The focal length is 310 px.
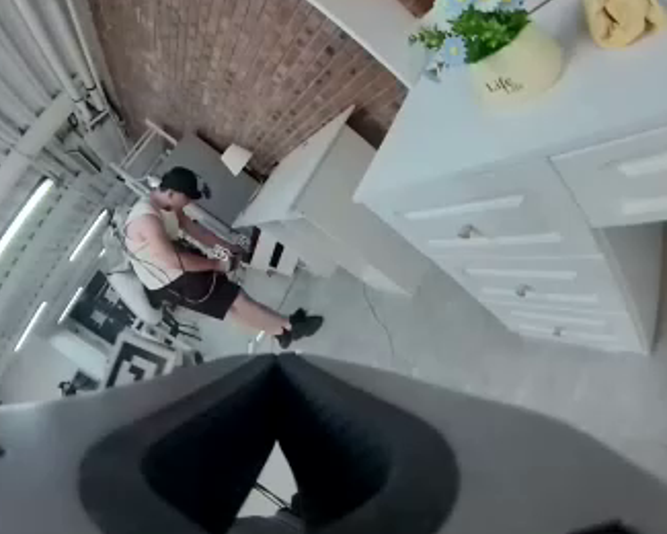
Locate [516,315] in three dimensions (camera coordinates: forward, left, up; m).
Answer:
(0.800, -0.480, -0.139)

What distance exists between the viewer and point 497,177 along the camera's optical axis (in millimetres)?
385

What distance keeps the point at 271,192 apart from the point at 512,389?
55.14 inches

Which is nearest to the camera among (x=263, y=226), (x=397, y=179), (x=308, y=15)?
(x=397, y=179)

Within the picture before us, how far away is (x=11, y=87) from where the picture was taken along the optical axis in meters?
1.355

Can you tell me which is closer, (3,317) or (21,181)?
(21,181)

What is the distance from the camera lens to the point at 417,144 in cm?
53.8

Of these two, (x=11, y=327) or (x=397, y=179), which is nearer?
(x=397, y=179)

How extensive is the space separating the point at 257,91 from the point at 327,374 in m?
1.720

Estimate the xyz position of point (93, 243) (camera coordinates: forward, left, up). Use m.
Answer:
(4.107, 3.849, 0.230)

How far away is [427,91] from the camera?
624mm

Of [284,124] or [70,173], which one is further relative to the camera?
[70,173]

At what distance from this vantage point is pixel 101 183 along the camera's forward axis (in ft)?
12.495

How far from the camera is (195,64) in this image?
4.737 feet

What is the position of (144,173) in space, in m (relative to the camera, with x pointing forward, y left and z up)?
(2.568, 1.839, 0.868)

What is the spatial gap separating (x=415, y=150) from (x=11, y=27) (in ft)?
8.816

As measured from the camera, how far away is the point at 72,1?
1.023 m

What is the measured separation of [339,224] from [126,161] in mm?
2472

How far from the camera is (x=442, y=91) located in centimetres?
56.6

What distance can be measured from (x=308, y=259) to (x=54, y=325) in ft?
15.826

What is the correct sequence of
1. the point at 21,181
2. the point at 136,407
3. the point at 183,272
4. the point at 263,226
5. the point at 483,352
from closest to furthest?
1. the point at 136,407
2. the point at 483,352
3. the point at 183,272
4. the point at 263,226
5. the point at 21,181

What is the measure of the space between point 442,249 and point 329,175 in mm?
733

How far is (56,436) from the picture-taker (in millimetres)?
44
